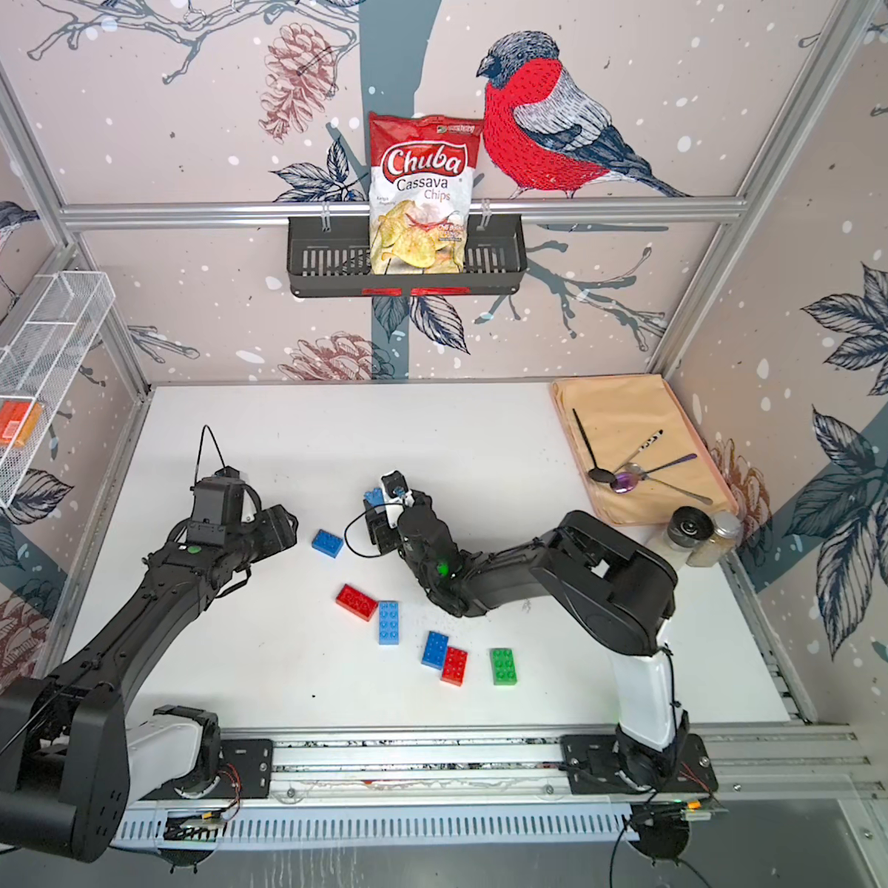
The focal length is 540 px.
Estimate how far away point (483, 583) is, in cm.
67.4
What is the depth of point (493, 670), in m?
0.826
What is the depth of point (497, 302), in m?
1.148
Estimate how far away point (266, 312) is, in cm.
115.3
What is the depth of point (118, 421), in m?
1.206
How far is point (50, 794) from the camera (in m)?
0.410
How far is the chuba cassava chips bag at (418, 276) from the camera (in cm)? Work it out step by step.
Edge pixels: (374, 275), (462, 276)
Actual size: about 14.9 cm
Size in pixels = sqrt((462 - 374)^2 + (276 - 275)^2) = 88 px
Distance = focal length * actual size / size in pixels = 540 * 14.9 / 88 = 91.4 cm
